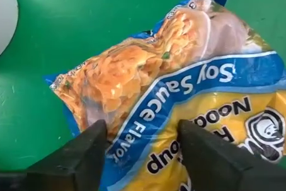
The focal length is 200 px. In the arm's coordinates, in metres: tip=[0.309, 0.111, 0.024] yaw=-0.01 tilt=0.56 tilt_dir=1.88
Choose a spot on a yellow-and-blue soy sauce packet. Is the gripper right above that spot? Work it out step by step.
Yellow-and-blue soy sauce packet: pixel (185, 104)
Going straight down, the gripper lands at: (143, 128)
Gap right in the picture ≈ 0.022 m
Gap up in the picture ≈ 0.011 m
Picture right, in the arm's axes = (cos(yaw), sin(yaw)) = (cos(-0.01), sin(-0.01)) = (1.000, -0.010)
Picture up, in the arm's axes = (-sin(yaw), cos(yaw)) = (0.010, 1.000)
Move = gap right * picture right + gap up * picture up = 0.022 * (1.000, -0.010) + 0.011 * (0.010, 1.000) = (0.022, 0.011) m
Target = tip + move = (0.309, 0.111) + (0.022, 0.011) = (0.331, 0.122) m
Length of the move = sqrt(0.022^2 + 0.011^2) = 0.025 m
Lined up (within 0.02 m)? 0.025 >= 0.02, so no
